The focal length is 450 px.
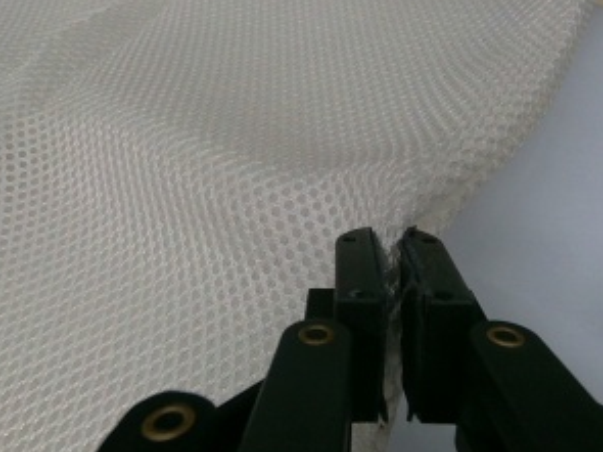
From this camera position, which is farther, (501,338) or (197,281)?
(197,281)

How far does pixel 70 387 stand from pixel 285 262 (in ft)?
0.232

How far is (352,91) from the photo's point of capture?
0.639 feet

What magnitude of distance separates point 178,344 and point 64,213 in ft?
0.286

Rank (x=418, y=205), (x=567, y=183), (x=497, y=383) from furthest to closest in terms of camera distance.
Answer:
1. (x=567, y=183)
2. (x=418, y=205)
3. (x=497, y=383)

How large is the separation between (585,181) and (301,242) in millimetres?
124

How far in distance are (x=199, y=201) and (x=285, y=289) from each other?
0.058 metres

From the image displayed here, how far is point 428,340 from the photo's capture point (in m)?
0.073

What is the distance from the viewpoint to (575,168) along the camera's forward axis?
0.570 ft

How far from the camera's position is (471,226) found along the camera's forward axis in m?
0.165

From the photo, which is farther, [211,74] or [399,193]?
[211,74]

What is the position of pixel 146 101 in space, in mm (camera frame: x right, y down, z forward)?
(-68, -55, 202)

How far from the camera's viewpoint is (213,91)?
204 millimetres

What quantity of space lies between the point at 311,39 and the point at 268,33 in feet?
0.073

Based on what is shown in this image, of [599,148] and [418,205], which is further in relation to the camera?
[599,148]

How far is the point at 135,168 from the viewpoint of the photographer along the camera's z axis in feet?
0.601

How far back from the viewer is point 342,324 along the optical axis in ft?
0.250

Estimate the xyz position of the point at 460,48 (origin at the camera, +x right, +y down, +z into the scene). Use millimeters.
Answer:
(70, -78, 190)

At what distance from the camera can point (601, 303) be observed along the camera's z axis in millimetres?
145

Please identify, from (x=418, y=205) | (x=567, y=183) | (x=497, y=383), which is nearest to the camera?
(x=497, y=383)

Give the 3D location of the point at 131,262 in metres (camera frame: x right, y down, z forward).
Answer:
(-0.061, 0.013, 0.165)

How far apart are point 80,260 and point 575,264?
182 millimetres

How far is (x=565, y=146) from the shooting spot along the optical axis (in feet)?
0.590
